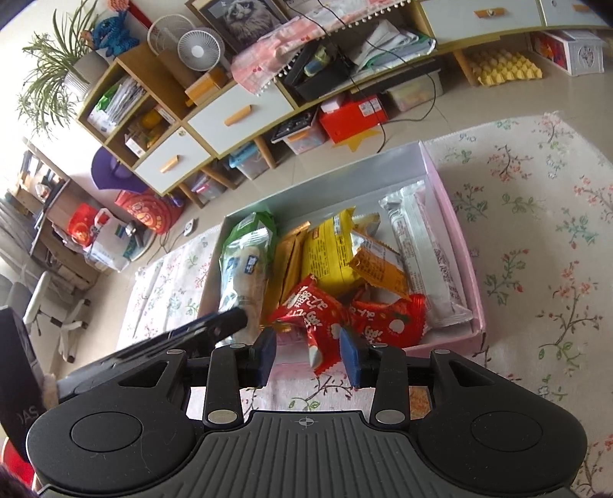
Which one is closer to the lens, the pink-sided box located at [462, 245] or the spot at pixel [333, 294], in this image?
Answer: The pink-sided box located at [462, 245]
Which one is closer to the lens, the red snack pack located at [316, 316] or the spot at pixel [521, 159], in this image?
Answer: The red snack pack located at [316, 316]
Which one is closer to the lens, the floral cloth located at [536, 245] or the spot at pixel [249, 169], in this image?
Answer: The floral cloth located at [536, 245]
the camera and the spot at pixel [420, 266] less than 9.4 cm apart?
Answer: No
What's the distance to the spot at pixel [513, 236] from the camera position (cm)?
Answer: 19.5 cm
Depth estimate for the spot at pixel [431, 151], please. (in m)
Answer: 0.292 m
